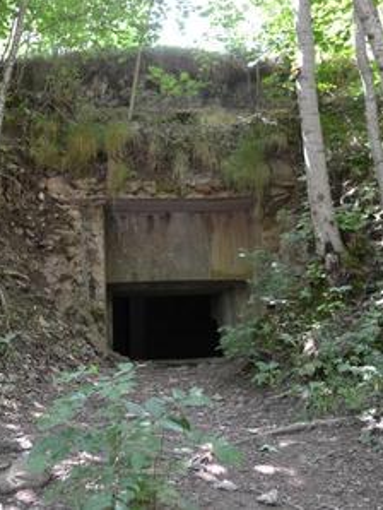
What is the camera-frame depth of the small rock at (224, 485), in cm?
357.4
